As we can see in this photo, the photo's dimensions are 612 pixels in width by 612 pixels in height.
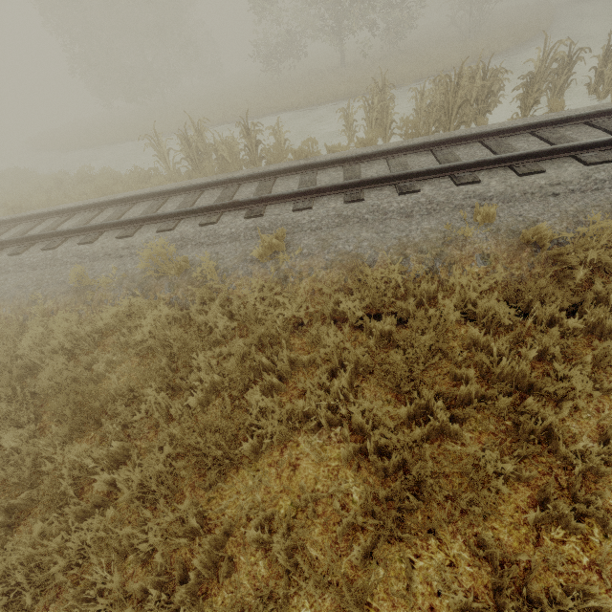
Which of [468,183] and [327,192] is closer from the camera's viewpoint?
[468,183]

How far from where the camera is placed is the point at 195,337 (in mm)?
4273

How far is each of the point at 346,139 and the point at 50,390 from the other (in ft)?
39.8

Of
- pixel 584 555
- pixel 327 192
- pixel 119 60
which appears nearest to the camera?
pixel 584 555

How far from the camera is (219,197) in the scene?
7211 mm

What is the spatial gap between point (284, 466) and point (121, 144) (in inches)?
1004

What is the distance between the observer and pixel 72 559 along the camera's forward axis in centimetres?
249

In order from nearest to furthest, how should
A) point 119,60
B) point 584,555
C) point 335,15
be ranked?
point 584,555, point 335,15, point 119,60

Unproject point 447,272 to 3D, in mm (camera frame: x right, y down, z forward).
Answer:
(2040, -491, 4426)

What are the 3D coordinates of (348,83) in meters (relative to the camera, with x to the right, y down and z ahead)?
(2.47, -12.93, 17.80)

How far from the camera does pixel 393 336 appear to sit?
12.4ft

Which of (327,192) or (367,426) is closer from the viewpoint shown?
(367,426)

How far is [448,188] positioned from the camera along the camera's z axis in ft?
17.7

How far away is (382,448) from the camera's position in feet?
9.57

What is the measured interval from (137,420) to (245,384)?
1.48 meters

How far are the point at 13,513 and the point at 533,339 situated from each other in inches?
239

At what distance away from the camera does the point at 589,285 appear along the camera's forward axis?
13.2 feet

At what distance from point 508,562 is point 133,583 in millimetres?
2951

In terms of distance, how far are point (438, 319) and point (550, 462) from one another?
168cm

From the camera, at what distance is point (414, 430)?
2.85 metres

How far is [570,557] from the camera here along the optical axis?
7.42ft

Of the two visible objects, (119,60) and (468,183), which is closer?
(468,183)

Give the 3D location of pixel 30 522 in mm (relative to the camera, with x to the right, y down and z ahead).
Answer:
(-2735, 2147, 3033)
